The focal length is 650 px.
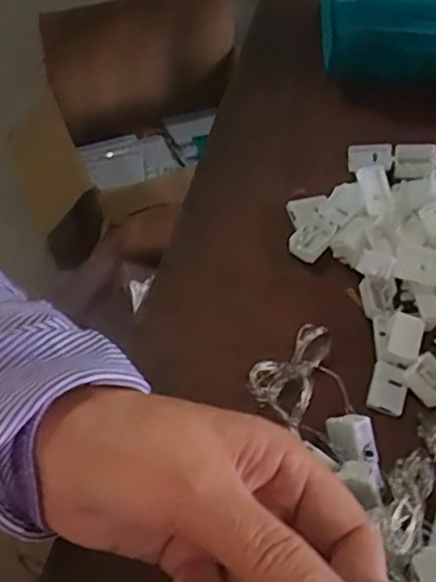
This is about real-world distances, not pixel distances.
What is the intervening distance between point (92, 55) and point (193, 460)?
4.231 ft

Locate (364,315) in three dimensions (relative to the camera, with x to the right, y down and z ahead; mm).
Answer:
(84, 15, 379)

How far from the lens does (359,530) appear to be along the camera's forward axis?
0.224 m

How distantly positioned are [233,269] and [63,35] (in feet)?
3.602

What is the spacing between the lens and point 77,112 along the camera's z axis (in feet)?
4.508

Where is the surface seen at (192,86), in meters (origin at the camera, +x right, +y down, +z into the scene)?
(-0.055, -0.422, 1.428)

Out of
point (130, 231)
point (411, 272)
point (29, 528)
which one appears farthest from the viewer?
point (130, 231)

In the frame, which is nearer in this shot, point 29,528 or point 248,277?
point 29,528

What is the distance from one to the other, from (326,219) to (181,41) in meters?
1.114

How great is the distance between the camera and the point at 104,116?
4.647 feet

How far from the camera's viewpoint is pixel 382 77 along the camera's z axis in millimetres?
483

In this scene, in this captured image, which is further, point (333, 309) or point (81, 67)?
point (81, 67)

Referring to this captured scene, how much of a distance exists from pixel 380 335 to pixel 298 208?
97mm

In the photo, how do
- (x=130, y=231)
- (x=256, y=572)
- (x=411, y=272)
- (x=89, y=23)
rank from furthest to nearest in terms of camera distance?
(x=89, y=23) > (x=130, y=231) > (x=411, y=272) > (x=256, y=572)

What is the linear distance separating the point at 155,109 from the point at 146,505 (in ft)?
4.320

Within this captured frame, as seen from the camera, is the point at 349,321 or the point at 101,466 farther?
the point at 349,321

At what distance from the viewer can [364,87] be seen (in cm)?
48.9

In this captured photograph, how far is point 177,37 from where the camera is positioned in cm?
140.4

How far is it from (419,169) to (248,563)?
0.321 meters

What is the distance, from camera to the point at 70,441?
220mm

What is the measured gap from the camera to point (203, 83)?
142.0 centimetres

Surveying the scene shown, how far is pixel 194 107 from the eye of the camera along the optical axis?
1435 mm

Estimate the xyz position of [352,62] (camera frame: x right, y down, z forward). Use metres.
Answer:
(0.093, -0.156, 0.477)
